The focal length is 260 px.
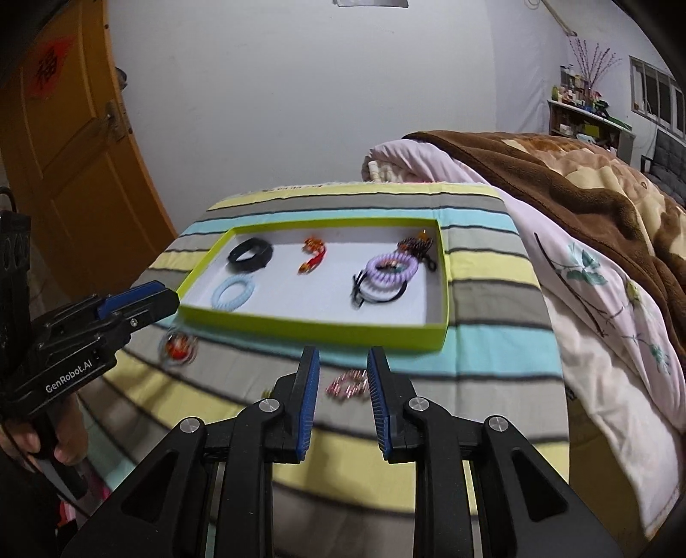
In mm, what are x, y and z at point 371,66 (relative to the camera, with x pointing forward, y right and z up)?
(984, 155, 1122)

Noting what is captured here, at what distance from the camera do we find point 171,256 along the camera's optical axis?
39.8 centimetres

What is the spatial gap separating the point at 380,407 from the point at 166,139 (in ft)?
4.906

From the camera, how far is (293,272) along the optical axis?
0.298 metres

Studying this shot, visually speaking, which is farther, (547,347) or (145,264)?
(145,264)

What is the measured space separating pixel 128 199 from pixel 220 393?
109.5 cm

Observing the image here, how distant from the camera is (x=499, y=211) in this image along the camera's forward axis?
32.7cm

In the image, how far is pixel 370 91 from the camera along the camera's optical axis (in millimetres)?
1078

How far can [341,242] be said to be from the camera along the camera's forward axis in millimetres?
325

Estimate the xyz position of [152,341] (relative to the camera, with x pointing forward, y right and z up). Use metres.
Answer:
(0.259, -0.231, -0.065)

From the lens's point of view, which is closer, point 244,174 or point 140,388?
point 140,388

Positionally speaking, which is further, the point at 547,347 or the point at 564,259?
the point at 564,259

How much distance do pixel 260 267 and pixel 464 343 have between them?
0.795 feet

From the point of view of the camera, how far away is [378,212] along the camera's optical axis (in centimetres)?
37.1

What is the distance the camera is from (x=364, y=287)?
26.1cm

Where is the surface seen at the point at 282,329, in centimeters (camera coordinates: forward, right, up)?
(22.0, -5.0, -3.5)

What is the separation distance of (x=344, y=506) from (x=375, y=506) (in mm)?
20

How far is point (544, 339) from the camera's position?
0.177 m

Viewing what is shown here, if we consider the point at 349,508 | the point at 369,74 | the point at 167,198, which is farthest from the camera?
the point at 167,198

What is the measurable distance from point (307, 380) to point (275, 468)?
0.369 feet

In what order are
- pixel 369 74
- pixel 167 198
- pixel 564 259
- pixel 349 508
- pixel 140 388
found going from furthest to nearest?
pixel 167 198 > pixel 369 74 > pixel 564 259 > pixel 140 388 > pixel 349 508

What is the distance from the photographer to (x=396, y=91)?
1.097 meters

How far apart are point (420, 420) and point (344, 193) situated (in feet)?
1.387
